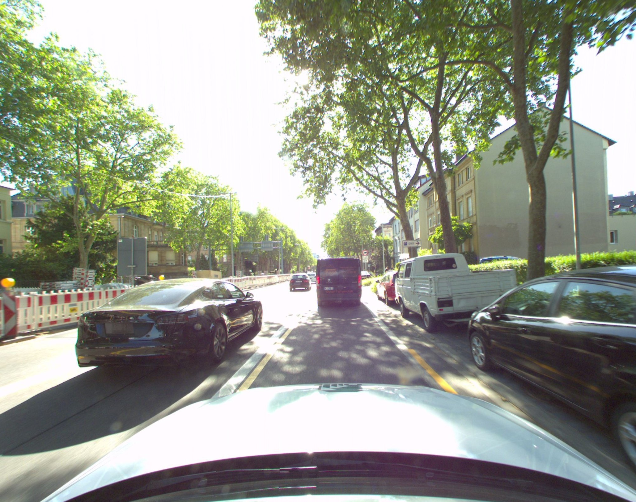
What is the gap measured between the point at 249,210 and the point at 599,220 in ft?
184

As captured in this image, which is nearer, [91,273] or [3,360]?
[3,360]

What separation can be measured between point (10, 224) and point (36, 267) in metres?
6.13

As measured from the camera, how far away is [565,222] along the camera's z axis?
27175 millimetres

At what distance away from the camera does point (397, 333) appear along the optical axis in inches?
275

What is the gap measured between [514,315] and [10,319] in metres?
10.4

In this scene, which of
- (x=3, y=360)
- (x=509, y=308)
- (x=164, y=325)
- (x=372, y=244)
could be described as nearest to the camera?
(x=509, y=308)

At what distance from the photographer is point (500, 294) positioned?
3802 millimetres

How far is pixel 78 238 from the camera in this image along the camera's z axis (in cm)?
2541

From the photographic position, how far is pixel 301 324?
8.80 meters

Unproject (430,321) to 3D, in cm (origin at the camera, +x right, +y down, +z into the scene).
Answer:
(267, 165, 689)

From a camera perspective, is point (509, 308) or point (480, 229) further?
point (480, 229)

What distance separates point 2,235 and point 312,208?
28.2 meters

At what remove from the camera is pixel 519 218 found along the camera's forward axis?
2744cm

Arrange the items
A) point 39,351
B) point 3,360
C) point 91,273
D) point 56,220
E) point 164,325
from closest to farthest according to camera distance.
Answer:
point 164,325, point 3,360, point 39,351, point 91,273, point 56,220

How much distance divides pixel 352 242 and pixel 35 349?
2570 inches

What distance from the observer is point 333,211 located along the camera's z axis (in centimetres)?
6895

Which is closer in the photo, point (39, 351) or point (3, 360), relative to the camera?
point (3, 360)

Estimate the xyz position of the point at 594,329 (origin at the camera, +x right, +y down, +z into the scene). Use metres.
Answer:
(2.22, 0.62, 2.24)

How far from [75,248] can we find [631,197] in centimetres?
9073

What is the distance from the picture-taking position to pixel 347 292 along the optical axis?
1272 cm

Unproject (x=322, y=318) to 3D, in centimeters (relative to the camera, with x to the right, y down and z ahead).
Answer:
(16, 220, 980)

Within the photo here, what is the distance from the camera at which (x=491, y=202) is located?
27.7 meters
